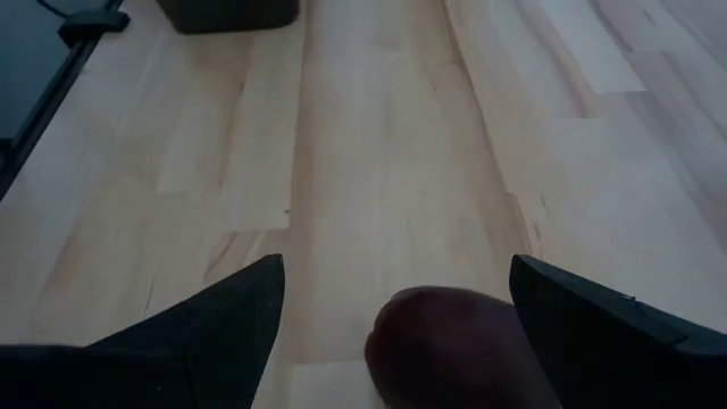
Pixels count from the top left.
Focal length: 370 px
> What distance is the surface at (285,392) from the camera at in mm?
174
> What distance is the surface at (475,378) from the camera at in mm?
131
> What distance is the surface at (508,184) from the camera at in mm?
238
